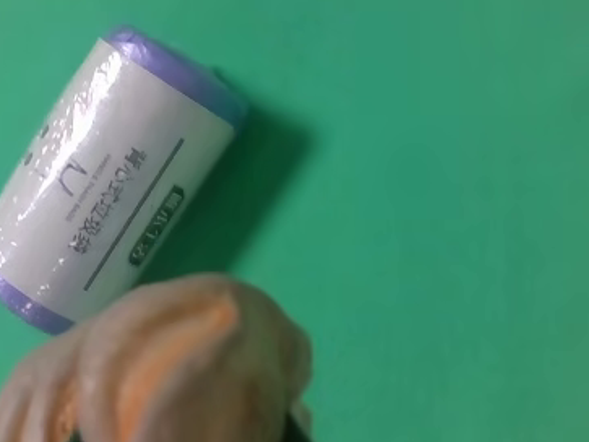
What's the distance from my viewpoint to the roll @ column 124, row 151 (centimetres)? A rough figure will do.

36 cm

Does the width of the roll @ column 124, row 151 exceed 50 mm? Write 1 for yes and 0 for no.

1

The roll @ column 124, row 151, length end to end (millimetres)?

113 mm

